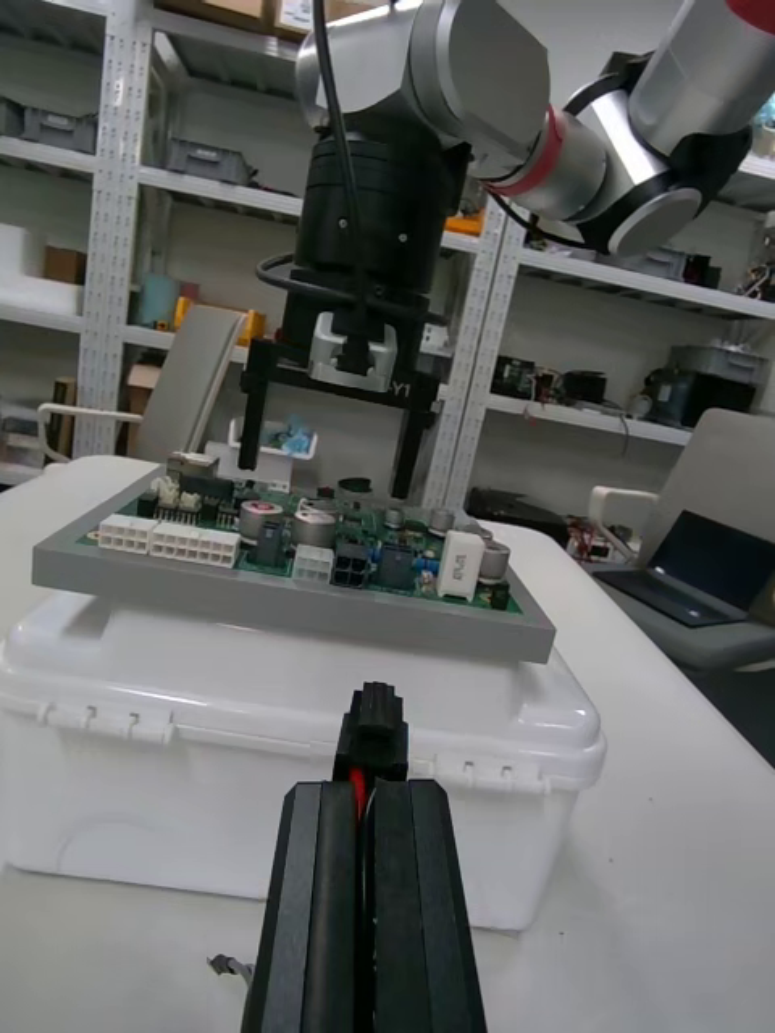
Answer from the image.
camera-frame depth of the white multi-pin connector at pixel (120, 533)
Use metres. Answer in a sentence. From where the picture was taken, the white multi-pin connector at pixel (120, 533) is about 0.23 metres away.
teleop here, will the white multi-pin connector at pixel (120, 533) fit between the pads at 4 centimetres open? Yes.
